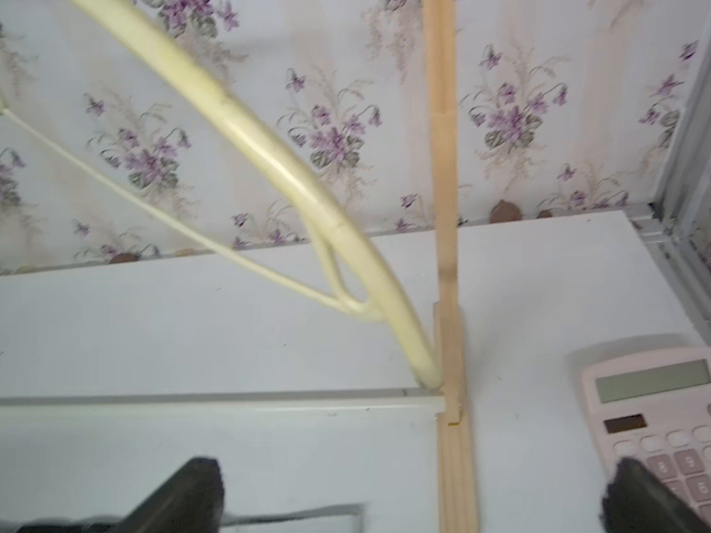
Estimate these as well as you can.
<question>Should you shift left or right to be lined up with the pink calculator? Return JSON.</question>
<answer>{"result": "right"}</answer>
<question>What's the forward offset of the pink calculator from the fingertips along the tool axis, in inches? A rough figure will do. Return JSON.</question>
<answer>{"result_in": 7}</answer>
